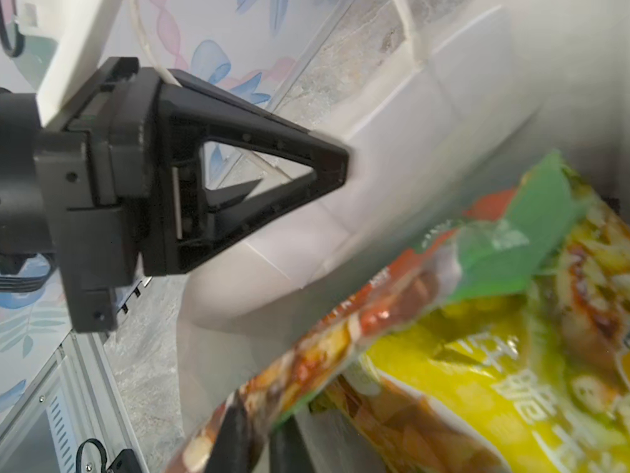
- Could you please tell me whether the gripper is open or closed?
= The gripper appears to be closed, with its fingers together at the tip.
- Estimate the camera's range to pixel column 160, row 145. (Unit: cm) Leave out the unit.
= 13.2
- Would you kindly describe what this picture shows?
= A black gripper reaches in from the left next to a white bag with a cord handle, which contains shiny, brightly printed packets, with a grey stone-like surface and a floral-patterned covering behind it.
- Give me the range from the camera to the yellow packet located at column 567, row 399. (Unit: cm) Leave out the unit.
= 15.3
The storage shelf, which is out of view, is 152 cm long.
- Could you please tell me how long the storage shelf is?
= The storage shelf is 152 cm long.
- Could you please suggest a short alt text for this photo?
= A black robot gripper beside a white bag holding colourful food packets.
